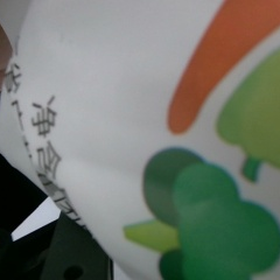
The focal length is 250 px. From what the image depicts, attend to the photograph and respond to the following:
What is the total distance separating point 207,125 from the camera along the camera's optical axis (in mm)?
46

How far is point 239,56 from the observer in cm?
4.3

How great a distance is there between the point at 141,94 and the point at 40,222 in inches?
14.25

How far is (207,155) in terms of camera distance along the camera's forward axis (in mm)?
46

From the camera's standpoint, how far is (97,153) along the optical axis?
0.058 meters

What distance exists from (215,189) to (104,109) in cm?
2.9

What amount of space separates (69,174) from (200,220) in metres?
0.033

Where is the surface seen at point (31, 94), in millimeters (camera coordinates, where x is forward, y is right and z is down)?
(68, -28, -12)

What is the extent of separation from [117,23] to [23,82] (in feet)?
0.103

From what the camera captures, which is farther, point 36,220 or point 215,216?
point 36,220

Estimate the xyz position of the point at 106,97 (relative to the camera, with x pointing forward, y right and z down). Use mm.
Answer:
(56, -7, -9)

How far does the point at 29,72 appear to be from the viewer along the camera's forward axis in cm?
6.9

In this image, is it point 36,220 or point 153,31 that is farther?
point 36,220

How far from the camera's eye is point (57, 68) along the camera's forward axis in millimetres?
64

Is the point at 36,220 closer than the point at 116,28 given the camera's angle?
No

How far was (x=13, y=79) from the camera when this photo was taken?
0.071 metres

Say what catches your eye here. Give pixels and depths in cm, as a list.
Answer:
- snack bag (243, 145): 4.3 cm

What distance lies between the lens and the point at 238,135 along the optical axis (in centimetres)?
4.3
